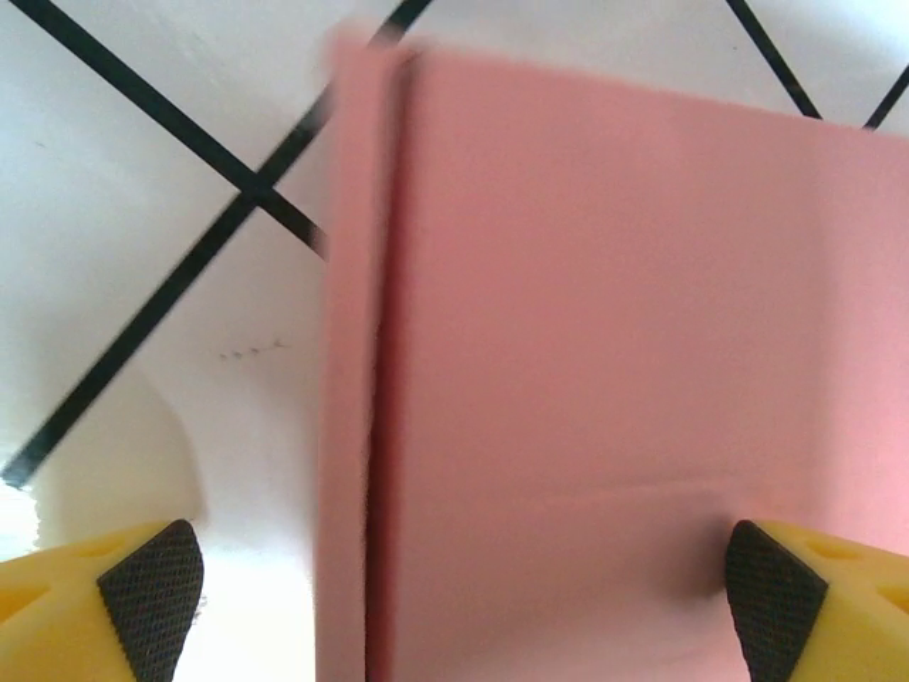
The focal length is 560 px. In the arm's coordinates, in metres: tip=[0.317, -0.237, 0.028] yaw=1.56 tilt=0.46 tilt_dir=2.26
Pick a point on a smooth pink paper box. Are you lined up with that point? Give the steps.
Smooth pink paper box: pixel (622, 299)
Going straight down, the gripper lands at: (460, 548)
Gap right in the image ≈ 0.026 m
Gap up in the image ≈ 0.041 m
Image right, in the arm's axes = (cos(yaw), sin(yaw)) = (cos(1.56), sin(1.56)) = (0.011, 1.000)
Image up, in the arm's axes = (-sin(yaw), cos(yaw)) = (-1.000, 0.011)
Move = gap right × image right + gap up × image up = 0.026 × (0.011, 1.000) + 0.041 × (-1.000, 0.011) = (-0.041, 0.026) m
New position = tip + move = (0.317, -0.237) + (-0.041, 0.026) = (0.276, -0.211) m
Length of the move = √((-0.041)² + 0.026²) = 0.049 m
Lined up (within 0.02 m)? 0.049 ≥ 0.02, so no
